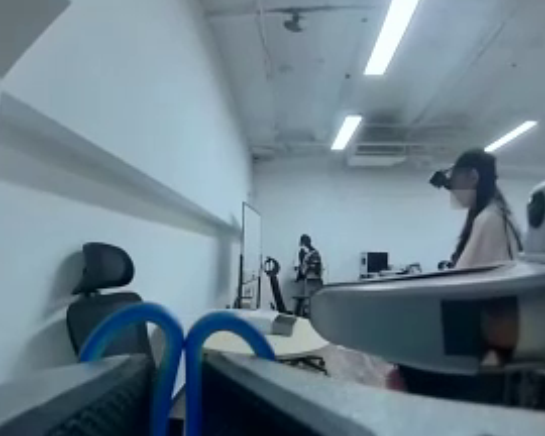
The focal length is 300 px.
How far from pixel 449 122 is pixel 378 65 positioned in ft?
8.661

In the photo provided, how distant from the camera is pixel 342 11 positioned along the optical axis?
2.359 metres

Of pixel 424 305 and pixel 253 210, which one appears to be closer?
pixel 424 305

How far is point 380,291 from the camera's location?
0.122m

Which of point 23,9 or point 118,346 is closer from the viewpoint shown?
point 23,9

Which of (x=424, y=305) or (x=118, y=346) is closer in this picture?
(x=424, y=305)

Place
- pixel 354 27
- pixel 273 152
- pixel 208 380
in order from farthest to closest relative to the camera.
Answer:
1. pixel 273 152
2. pixel 354 27
3. pixel 208 380

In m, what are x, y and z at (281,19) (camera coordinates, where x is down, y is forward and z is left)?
(-1.704, 2.422, -0.162)

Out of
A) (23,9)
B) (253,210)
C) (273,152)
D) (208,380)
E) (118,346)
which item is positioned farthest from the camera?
(273,152)

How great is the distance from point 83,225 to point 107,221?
17.0cm

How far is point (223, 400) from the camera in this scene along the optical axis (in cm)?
9.6

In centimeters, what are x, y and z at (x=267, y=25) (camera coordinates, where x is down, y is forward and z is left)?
(-169.6, 248.3, -3.7)

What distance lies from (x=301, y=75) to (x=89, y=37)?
9.741ft

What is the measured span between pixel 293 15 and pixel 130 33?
1721 mm

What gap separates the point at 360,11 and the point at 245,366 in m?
3.008

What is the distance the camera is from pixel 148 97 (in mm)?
1131

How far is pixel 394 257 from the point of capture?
16.050 feet

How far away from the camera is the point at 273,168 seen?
16.451 feet

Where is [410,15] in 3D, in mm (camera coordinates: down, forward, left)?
(-1411, 1993, -1070)

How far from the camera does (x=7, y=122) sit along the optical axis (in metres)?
0.547

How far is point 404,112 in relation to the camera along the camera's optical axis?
4274 millimetres

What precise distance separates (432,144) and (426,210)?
3.442 feet

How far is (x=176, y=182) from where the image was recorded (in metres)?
1.488
